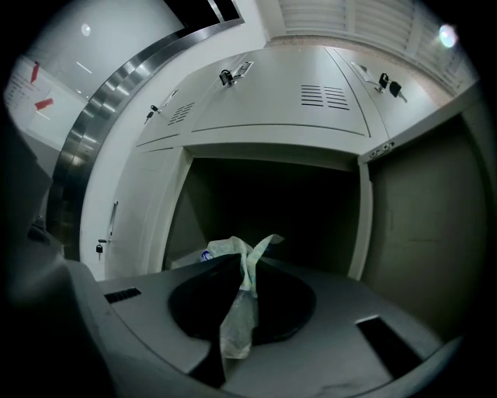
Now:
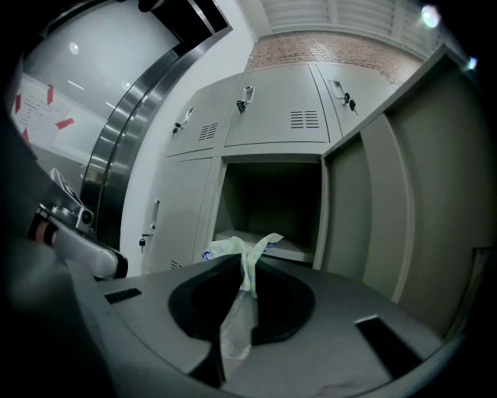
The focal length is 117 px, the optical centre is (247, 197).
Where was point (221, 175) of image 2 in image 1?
[182, 174]
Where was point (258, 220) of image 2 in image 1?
[245, 235]
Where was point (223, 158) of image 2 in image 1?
[186, 148]
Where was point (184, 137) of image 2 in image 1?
[158, 122]
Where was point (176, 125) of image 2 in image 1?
[152, 108]
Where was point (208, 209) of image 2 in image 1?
[153, 229]
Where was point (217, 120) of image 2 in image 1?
[196, 98]
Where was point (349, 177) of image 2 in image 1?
[428, 217]
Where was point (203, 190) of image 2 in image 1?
[152, 197]
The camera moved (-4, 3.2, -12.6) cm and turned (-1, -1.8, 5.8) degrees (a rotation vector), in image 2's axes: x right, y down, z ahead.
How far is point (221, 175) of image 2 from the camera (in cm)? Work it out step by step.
Match in image 1: (182, 174)
Lens distortion: too large to triangulate
Estimated depth ≈ 30.8 cm
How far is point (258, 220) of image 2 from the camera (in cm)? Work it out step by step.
Match in image 1: (245, 235)
Lens distortion: small
Without the rotation = (245, 235) rotated by (1, 1.8, -5.8) degrees = (252, 233)
Parallax in y = 233 - 220 = 13 px
Pixels from centre = 233 - 197 = 36 px
Depth = (focal length * move down - pixels from centre * move ahead) / parallax = (117 * 3.2 - 36 * (-12.6)) / 13 = (374.4 - (-453.6)) / 13 = 828 / 13 = 63.7 cm
